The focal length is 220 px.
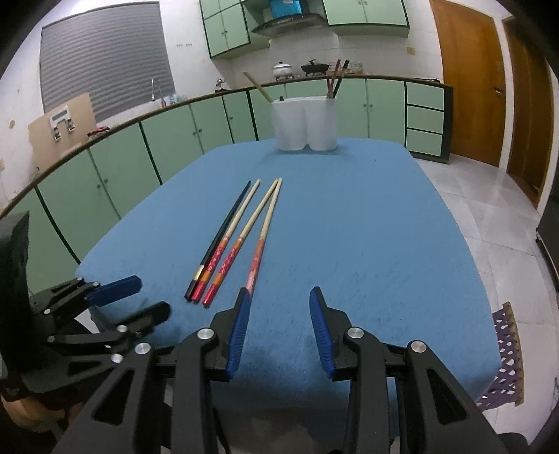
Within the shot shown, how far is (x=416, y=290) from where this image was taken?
0.492ft

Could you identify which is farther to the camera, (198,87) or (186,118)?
(198,87)

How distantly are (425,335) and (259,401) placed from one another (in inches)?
4.90

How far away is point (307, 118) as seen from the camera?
416mm

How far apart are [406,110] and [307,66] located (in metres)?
1.11

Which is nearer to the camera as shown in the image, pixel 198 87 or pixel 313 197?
pixel 313 197

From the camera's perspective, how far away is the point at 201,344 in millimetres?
67

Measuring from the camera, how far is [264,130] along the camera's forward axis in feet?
7.46

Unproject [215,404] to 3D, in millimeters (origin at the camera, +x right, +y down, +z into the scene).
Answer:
(-43, 112, 106)

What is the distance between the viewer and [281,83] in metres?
1.81

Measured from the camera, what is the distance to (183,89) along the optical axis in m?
1.83

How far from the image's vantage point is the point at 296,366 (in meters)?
0.12

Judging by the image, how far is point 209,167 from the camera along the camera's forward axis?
0.48 metres

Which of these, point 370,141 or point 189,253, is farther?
point 370,141

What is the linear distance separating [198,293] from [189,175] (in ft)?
1.24

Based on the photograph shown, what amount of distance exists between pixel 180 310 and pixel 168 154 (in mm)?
1648

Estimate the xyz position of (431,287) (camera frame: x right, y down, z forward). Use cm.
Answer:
(13.1, 4.3, 14.7)
